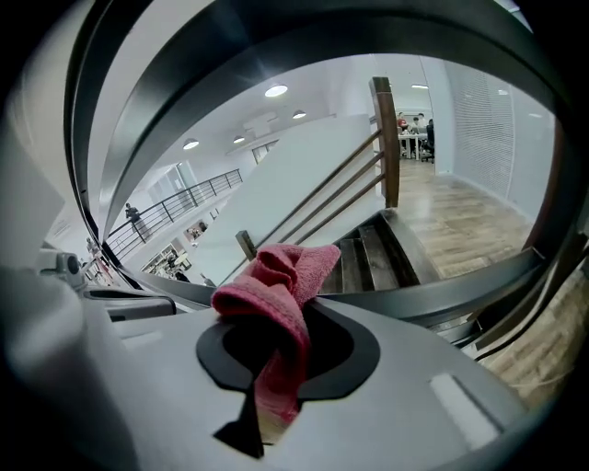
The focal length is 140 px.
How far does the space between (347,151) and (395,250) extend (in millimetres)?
970

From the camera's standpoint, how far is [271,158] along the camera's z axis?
4.496ft

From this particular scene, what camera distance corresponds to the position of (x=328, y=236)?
1.642 m

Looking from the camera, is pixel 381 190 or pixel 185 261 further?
pixel 185 261

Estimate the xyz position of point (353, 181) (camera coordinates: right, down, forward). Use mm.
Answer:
(579, -462, 1247)

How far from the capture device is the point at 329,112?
15.058 feet

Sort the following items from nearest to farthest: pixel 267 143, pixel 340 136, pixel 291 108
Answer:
pixel 340 136 < pixel 291 108 < pixel 267 143

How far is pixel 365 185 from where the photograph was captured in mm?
1251

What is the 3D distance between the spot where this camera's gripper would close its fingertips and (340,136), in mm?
1427

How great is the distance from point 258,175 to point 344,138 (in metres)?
0.983

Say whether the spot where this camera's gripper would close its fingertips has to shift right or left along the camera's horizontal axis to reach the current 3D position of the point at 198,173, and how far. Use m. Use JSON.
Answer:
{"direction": "left", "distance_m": 4.023}

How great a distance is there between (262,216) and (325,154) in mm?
1048

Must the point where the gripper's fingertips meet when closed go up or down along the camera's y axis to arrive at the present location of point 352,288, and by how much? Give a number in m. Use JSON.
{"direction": "down", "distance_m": 0.391}

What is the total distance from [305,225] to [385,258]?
3.111ft

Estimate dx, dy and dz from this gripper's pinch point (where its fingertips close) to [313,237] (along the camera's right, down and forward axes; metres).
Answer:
(0.247, 0.053, 1.602)

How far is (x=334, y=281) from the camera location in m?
1.202

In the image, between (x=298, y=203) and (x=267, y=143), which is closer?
(x=298, y=203)

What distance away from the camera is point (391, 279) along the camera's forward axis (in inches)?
30.81

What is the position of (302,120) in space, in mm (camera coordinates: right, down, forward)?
(348, -4550, 4964)

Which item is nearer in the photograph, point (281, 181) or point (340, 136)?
point (340, 136)

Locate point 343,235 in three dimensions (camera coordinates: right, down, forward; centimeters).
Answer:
(57.9, 6.7, 156.5)

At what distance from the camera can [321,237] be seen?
5.487ft

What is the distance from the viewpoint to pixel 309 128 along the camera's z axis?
115.0cm

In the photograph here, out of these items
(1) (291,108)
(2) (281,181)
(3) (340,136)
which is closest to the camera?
(3) (340,136)

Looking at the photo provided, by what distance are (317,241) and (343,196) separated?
0.641 meters

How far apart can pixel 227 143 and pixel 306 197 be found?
6.609 meters

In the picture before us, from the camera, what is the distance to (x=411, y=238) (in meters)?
0.816
